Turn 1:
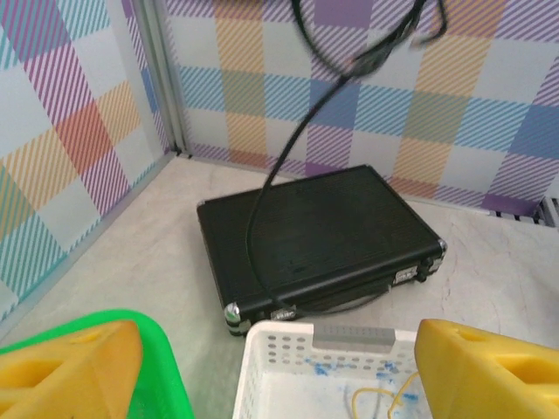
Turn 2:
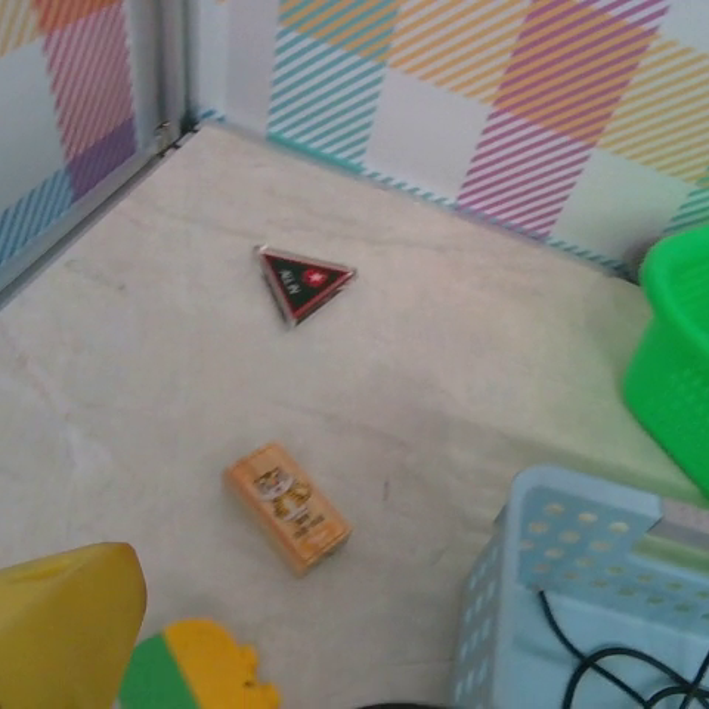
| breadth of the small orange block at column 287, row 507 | 2.8 centimeters |
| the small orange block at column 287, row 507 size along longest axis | 6.0 centimeters |
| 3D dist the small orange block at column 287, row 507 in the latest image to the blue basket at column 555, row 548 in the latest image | 12.1 centimeters |
